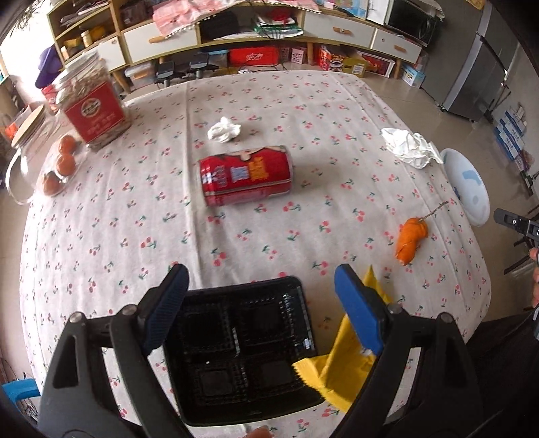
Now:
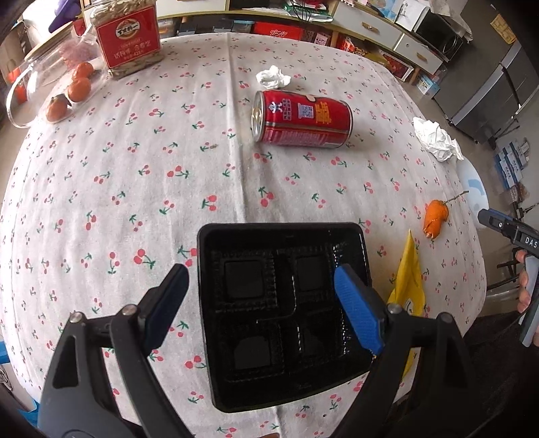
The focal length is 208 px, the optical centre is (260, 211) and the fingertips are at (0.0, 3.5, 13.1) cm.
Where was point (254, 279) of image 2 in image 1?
[211, 328]
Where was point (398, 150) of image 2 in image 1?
[365, 172]
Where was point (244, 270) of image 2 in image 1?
[203, 321]
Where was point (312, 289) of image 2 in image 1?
[264, 333]
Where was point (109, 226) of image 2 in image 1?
[105, 289]
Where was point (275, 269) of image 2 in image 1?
[229, 319]
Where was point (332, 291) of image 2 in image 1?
[282, 335]
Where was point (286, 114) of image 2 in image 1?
[221, 182]
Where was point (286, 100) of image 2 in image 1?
[220, 167]
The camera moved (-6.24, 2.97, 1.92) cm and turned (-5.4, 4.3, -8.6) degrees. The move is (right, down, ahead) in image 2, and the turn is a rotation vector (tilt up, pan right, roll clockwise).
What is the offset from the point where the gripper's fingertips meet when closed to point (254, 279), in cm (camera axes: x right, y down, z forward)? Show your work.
In image 1: (211, 328)
Lens distortion: too large to triangulate
Estimated depth ≈ 13.6 cm
Right of the camera ≈ -0.4 cm
Down from the camera ≈ 4.6 cm
Offset = (right, down, depth) - fingertips = (-0.4, 4.6, 13.6) - (0.0, 3.5, 13.1) = (-0.4, 1.1, 0.5) cm
Between the fingers? maybe
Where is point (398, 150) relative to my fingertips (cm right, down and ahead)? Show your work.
In image 1: (365, 172)
Lens distortion: too large to triangulate
Estimated depth ≈ 22.9 cm
Right of the camera ≈ 18.8 cm
Down from the camera ≈ -8.4 cm
Offset = (right, down, depth) - fingertips = (18.8, -8.4, 22.9) - (0.0, 3.5, 13.1) = (18.8, -11.9, 9.8) cm
Between the fingers? no
